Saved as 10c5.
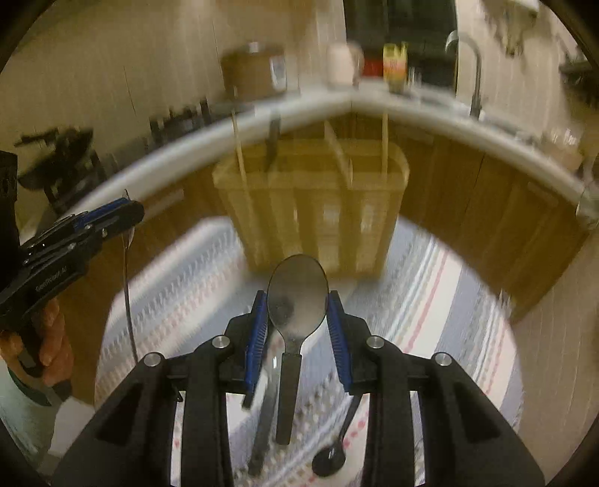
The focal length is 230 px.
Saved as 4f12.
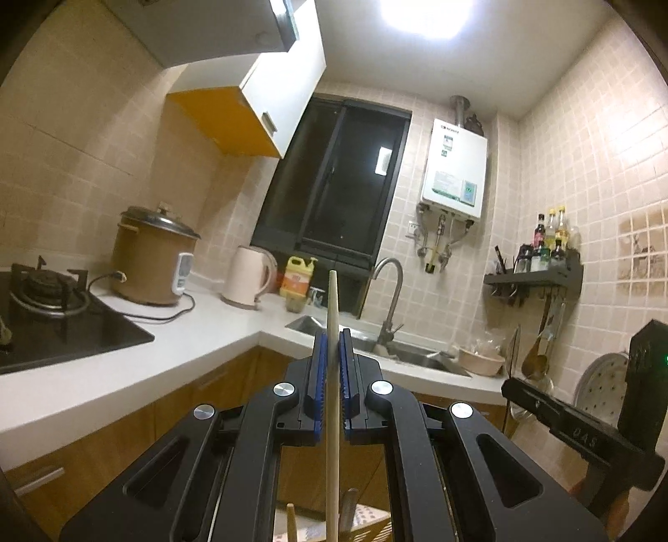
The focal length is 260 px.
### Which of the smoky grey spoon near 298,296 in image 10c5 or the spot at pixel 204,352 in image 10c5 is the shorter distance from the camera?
The spot at pixel 204,352 in image 10c5

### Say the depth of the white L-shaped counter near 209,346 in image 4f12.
480 millimetres

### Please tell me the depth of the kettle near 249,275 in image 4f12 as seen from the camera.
951 millimetres

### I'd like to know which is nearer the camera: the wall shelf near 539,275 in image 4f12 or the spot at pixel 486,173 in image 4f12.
The wall shelf near 539,275 in image 4f12

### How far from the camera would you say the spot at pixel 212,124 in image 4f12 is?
852 millimetres

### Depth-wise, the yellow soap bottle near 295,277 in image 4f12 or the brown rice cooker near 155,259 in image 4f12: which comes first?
The brown rice cooker

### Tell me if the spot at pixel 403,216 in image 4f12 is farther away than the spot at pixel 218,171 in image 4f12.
Yes

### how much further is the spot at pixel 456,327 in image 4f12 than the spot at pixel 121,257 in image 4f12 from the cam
760 millimetres

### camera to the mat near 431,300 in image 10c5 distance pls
252 millimetres

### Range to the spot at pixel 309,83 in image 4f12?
1034 millimetres

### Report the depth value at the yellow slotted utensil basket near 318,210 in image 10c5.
207 millimetres

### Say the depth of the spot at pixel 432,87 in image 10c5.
895 millimetres

